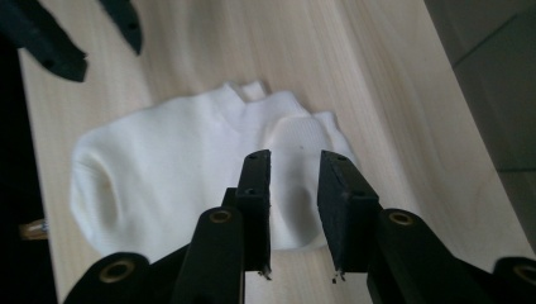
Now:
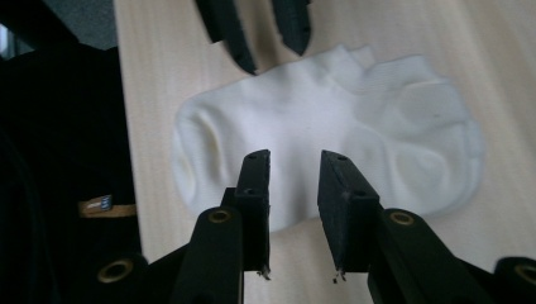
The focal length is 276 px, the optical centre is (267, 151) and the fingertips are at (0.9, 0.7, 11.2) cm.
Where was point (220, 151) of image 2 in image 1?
[115, 192]
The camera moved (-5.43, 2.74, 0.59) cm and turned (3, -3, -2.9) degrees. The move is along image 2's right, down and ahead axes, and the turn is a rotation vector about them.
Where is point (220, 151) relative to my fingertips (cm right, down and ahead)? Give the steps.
In image 1: (115, 192)
Lens distortion: small
With the camera's turn undone = (115, 192) rotated by (-3, 3, 2.9) degrees = (130, 198)
Disparity in x = 130 - 220 = -90 px
Pixels from centre = 130 - 267 = -137 px
Depth = (focal length · move right - pixels from centre · move ahead) / disparity = (276 · (-5.43) - (-137) · 0.59) / (-90) = (-1498.68 - (-80.83)) / (-90) = -1417.85 / (-90) = 15.8 cm
Right of the camera = (x - centre x) · depth / focal length = (220 - 267) · 15.8 / 276 = -2.7 cm
Down from the camera = (y - centre y) · depth / focal length = (151 - 151) · 15.8 / 276 = 0.0 cm
Offset = (right, down, depth) - fingertips = (-2.7, 0.0, 15.8) - (0.9, 0.7, 11.2) = (-3.6, -0.7, 4.6) cm
Is that point where the fingertips would close? no
